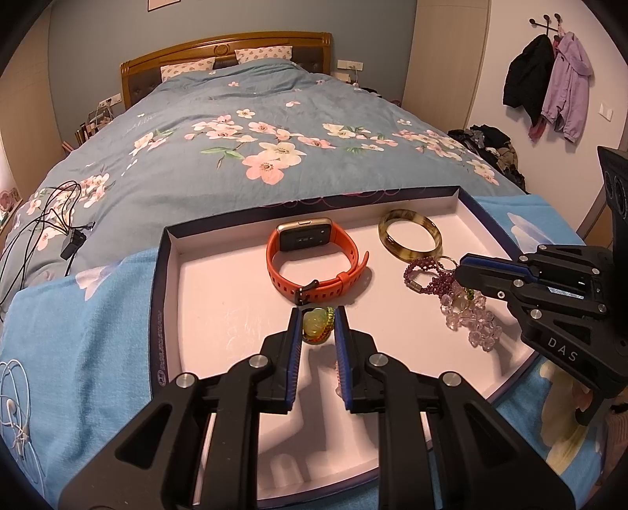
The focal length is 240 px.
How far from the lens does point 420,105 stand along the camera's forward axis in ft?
6.16

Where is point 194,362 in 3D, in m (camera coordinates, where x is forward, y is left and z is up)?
(0.125, 0.076, -0.068)

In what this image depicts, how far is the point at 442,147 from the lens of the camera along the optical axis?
2.154 ft

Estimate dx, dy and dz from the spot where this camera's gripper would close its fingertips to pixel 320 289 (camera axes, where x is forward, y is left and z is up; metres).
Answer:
(0.020, -0.003, 0.012)

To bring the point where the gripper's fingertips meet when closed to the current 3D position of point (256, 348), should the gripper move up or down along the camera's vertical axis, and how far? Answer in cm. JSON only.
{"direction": "down", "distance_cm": 2.4}

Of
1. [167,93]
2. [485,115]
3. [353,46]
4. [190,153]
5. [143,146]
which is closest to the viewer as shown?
[190,153]

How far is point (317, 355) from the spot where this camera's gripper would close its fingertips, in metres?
0.03

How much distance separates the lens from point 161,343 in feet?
0.36

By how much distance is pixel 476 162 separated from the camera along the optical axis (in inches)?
24.45

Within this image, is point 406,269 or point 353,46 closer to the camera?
point 406,269

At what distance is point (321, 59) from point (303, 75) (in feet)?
1.66

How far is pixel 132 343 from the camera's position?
0.12 metres

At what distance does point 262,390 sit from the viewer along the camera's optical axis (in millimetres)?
69

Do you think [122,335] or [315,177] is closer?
[122,335]

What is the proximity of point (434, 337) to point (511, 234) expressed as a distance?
206 millimetres

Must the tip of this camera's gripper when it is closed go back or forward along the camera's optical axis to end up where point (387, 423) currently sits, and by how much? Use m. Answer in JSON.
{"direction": "back", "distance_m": 0.079}

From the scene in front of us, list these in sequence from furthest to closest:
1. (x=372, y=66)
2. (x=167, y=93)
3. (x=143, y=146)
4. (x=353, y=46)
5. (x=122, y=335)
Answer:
(x=372, y=66), (x=353, y=46), (x=167, y=93), (x=143, y=146), (x=122, y=335)

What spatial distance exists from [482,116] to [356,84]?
110.7 centimetres

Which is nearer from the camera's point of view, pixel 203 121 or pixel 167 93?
pixel 203 121

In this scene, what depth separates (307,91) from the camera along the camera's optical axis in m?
1.02

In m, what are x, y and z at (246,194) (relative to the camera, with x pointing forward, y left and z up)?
(0.348, 0.106, 0.089)

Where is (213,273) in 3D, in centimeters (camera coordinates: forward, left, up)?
(17.2, 7.8, -1.5)

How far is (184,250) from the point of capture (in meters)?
0.17

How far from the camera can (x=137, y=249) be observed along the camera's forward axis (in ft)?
0.88

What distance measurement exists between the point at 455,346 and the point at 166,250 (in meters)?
0.22

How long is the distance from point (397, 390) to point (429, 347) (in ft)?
0.32

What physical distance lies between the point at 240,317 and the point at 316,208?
0.10 metres
